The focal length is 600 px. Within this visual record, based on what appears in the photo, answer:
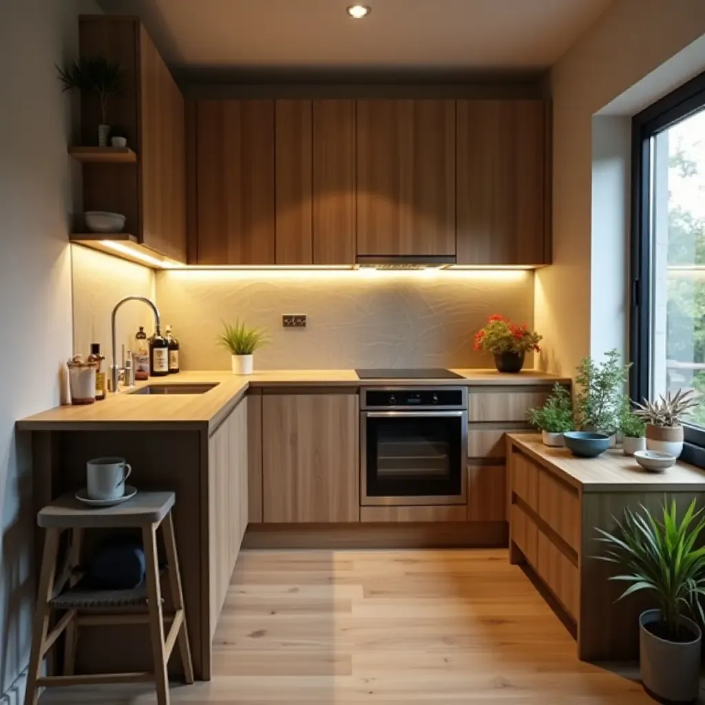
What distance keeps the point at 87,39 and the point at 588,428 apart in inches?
103

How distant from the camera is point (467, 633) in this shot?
7.56 feet

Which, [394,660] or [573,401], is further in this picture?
[573,401]

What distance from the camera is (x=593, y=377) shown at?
2668mm

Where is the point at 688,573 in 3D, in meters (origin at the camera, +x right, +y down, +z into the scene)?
(1.06, 0.70, 1.89)

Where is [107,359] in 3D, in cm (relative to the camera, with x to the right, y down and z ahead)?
(-113, 3, 276)

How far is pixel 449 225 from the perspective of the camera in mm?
3324

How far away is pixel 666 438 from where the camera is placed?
2314mm

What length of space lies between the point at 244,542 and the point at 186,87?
2.60 metres

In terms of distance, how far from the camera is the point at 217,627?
2.35 m

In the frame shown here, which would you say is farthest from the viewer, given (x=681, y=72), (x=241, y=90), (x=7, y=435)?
(x=241, y=90)

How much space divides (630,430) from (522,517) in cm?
66

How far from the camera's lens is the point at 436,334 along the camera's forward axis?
12.0ft

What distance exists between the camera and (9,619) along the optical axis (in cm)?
180

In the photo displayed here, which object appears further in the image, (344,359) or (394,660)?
(344,359)

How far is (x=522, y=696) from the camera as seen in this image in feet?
6.28

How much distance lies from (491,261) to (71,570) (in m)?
2.52

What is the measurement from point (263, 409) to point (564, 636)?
1.68m

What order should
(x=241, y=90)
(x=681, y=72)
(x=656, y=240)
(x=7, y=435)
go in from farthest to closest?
(x=241, y=90), (x=656, y=240), (x=681, y=72), (x=7, y=435)

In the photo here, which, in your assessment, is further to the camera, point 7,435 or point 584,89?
point 584,89

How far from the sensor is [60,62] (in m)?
2.22

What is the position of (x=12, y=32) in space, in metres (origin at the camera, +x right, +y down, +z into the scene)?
(-1.05, -0.99, 1.85)

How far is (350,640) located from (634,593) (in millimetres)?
1029
